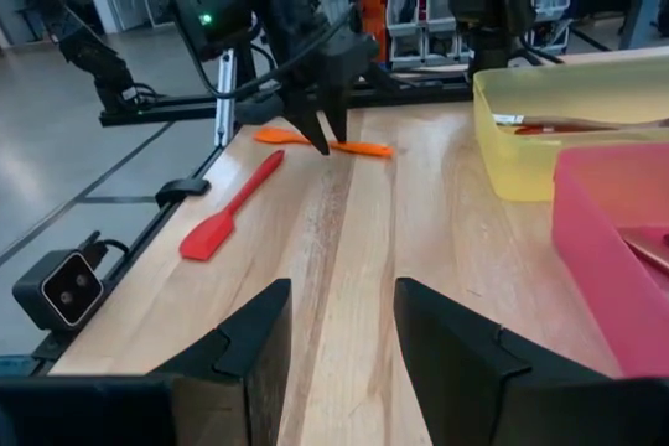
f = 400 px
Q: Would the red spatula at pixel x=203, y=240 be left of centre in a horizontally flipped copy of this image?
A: no
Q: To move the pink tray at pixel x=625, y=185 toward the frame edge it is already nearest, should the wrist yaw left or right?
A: left
